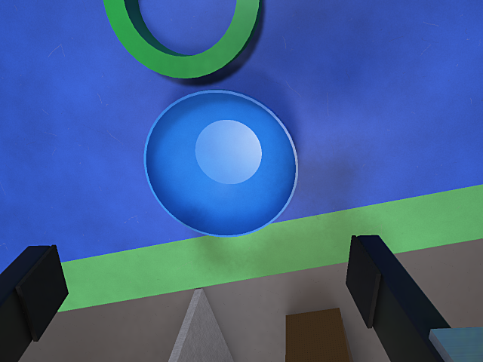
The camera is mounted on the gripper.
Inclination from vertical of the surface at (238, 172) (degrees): 90 degrees
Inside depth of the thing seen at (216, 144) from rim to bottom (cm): 4 cm
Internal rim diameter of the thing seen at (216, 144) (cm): 11 cm
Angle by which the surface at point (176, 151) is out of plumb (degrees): 51 degrees
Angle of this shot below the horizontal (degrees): 66 degrees
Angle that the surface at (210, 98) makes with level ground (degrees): 54 degrees
